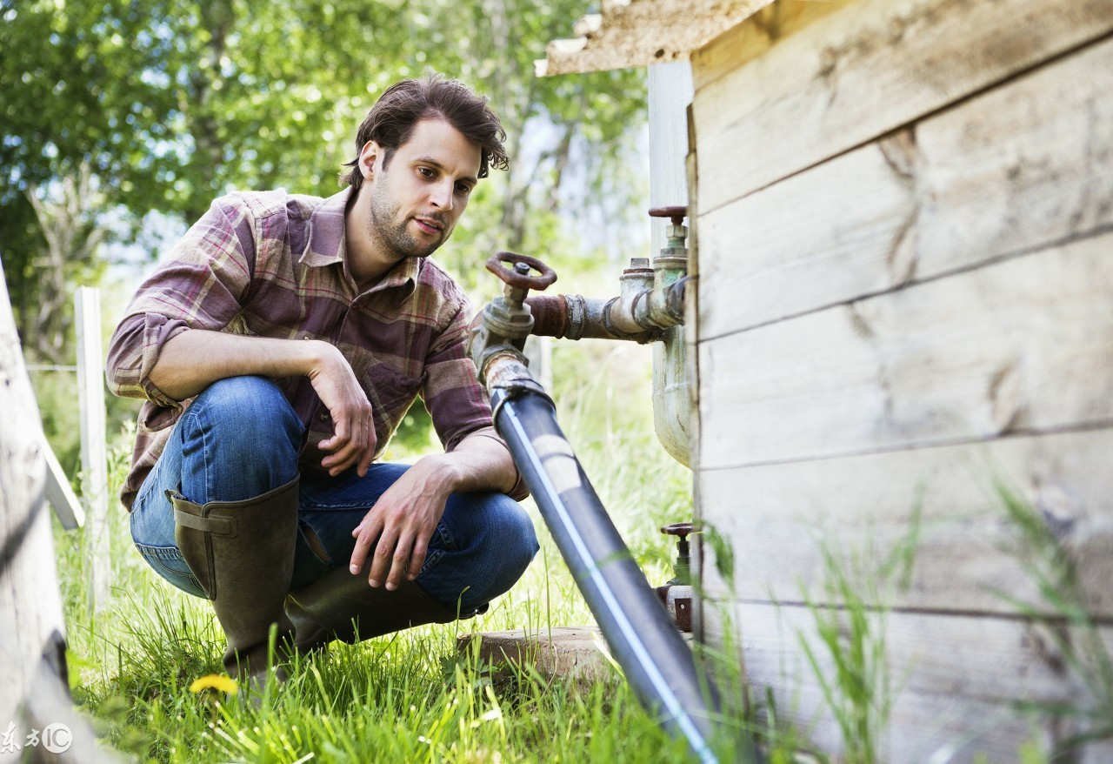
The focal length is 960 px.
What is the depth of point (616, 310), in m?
1.92
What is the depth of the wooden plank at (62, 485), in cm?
317.0
